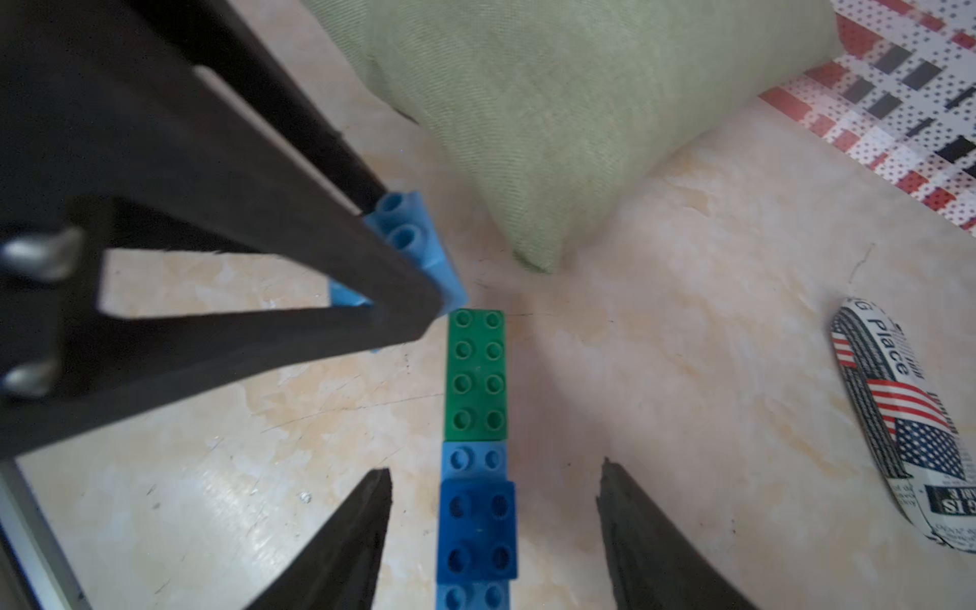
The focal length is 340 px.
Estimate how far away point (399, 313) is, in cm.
8.8
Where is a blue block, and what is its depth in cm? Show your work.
Location: (476, 535)
Opposite edges: (438, 531), (516, 531)
Apparent size = 516 - 438 = 78 px
Physical size: about 3.2 cm
Distance from the camera = focal length * physical size / apparent size = 340 * 3.2 / 78 = 13.9 cm
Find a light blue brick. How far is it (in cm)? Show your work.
Location: (469, 458)
Opposite edges: (441, 461), (507, 461)
Apparent size = 507 - 441 = 66 px
Physical size: about 3.1 cm
Distance from the camera = focal length * physical size / apparent size = 340 * 3.1 / 66 = 16.0 cm
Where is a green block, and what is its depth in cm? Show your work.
Location: (476, 403)
Opposite edges: (446, 375), (505, 375)
Apparent size = 505 - 446 = 59 px
Physical size: about 3.0 cm
Distance from the camera = focal length * physical size / apparent size = 340 * 3.0 / 59 = 17.3 cm
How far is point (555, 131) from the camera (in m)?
0.194
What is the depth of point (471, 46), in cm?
20.5
